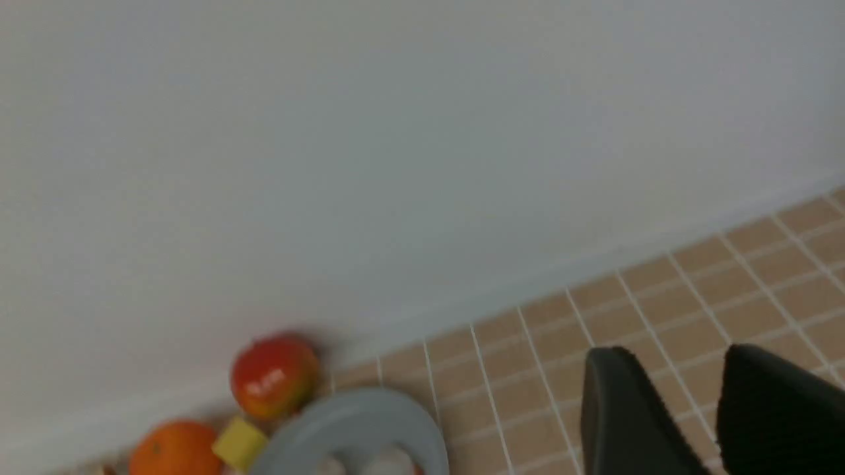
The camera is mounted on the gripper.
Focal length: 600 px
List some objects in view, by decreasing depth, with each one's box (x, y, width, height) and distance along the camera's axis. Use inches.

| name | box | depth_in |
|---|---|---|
| gray plate | [250, 388, 199, 87] | 20.9 |
| red apple | [230, 332, 90, 88] | 20.9 |
| yellow block | [213, 417, 55, 57] | 20.6 |

